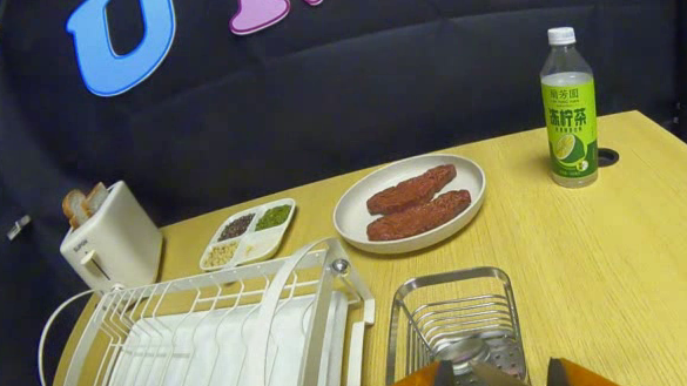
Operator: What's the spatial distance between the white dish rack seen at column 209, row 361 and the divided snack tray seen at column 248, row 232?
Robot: 0.259m
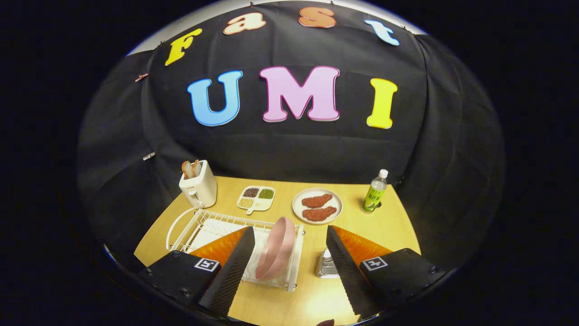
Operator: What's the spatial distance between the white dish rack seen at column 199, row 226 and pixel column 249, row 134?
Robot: 0.537m
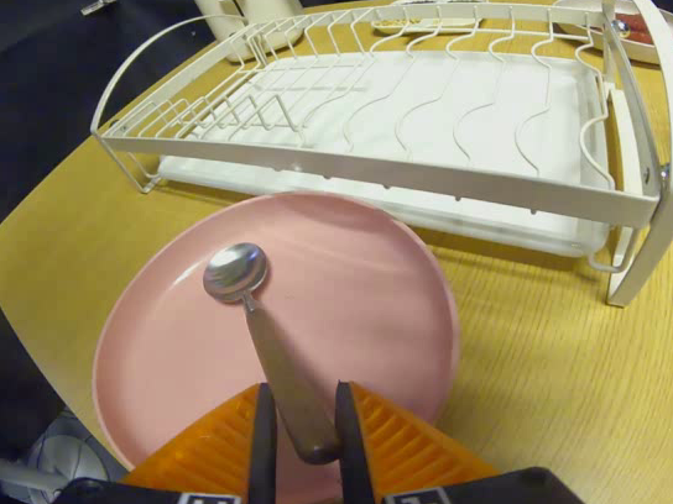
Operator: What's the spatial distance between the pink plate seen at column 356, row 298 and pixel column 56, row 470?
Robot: 1.343m
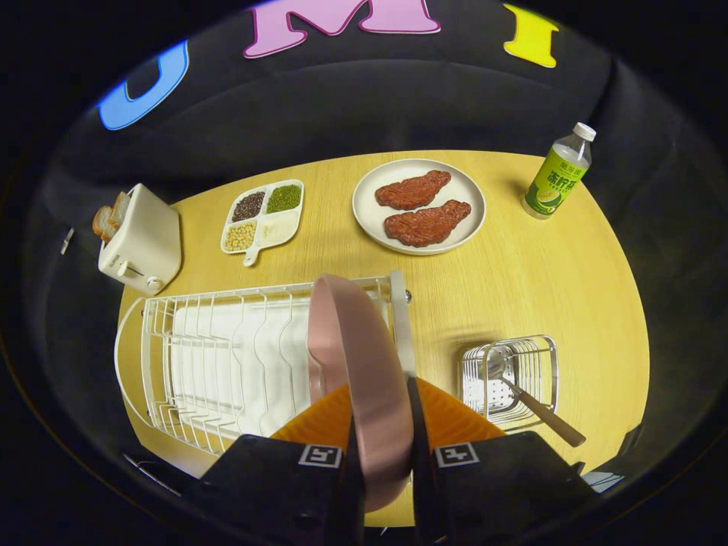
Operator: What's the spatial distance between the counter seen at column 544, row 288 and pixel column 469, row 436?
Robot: 0.297m
